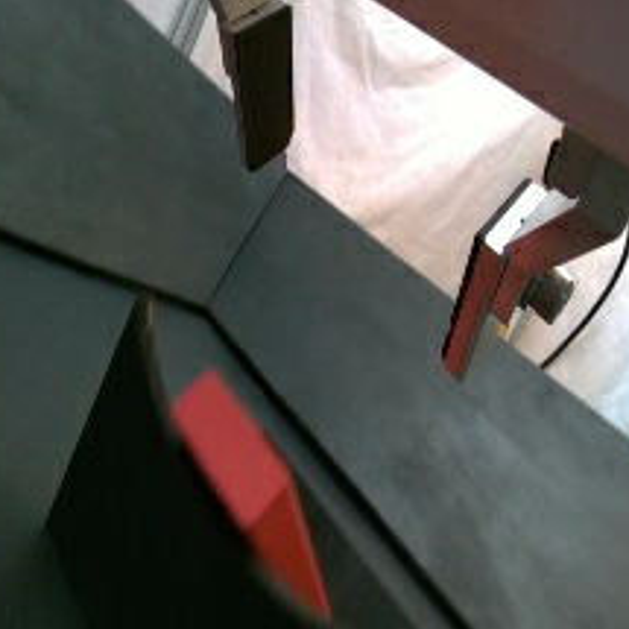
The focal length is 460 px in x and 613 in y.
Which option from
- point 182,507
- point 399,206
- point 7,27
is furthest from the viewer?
point 399,206

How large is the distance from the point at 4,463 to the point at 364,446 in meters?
0.25

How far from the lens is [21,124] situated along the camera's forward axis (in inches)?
13.22

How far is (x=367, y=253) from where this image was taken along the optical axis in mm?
513

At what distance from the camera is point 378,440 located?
0.37 metres

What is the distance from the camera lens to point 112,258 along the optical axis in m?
0.38

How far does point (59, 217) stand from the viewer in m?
0.35

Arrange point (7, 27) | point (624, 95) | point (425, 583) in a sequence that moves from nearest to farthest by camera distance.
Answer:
point (624, 95) → point (425, 583) → point (7, 27)

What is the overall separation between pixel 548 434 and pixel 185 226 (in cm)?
35.9

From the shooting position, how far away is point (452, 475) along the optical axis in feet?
1.16

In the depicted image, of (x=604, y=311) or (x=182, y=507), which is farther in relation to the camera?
(x=604, y=311)

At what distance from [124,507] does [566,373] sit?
1.567 ft

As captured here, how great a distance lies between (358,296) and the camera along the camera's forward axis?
0.47 metres

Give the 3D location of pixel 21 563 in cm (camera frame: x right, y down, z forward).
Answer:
(-9.8, 6.3, 15.3)

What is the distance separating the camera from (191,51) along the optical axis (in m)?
0.93

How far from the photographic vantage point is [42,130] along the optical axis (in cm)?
34.7

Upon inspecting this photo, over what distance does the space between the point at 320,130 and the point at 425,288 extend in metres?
0.31

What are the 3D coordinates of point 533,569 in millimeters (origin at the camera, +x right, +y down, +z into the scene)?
(153, 133, 310)

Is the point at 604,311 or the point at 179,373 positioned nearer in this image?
the point at 179,373

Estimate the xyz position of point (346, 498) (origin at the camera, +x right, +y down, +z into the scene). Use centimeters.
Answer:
(2.5, 10.7, 35.1)

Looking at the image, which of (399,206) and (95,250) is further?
(399,206)

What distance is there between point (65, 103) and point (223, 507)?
1.097ft

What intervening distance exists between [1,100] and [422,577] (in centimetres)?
38.7
